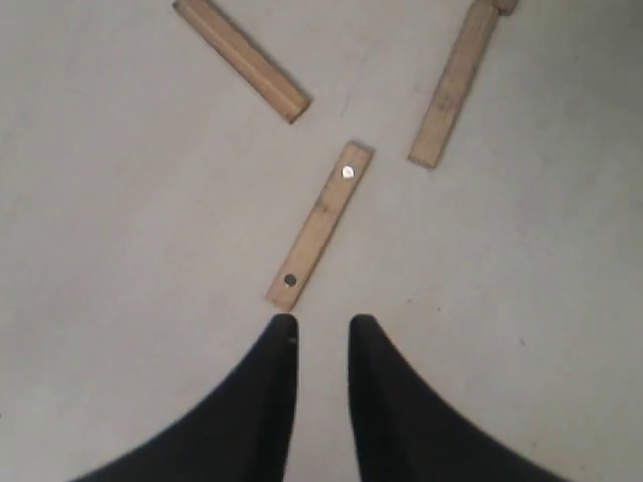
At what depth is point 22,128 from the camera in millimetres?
326

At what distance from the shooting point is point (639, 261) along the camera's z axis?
29.6 cm

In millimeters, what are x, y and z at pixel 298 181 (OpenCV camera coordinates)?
(-13, -24, 314)

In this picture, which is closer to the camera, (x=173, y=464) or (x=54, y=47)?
(x=173, y=464)

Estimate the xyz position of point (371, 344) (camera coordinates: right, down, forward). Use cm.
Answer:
(1.0, 2.5, 9.9)

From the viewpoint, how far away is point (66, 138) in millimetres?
324

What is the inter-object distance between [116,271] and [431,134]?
0.216m

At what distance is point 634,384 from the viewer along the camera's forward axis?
288 mm

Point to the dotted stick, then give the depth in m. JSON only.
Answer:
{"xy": [319, 226], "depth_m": 0.308}

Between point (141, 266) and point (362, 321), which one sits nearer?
point (362, 321)

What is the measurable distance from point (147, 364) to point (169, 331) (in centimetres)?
2.3

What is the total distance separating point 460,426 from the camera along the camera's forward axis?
73 mm

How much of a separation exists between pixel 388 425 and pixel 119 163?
292 mm

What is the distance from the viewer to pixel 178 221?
315 mm

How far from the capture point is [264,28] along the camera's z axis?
32.8 centimetres

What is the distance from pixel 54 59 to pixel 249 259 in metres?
0.187

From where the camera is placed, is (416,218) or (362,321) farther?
(416,218)

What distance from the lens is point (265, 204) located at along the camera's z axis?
31.4 cm
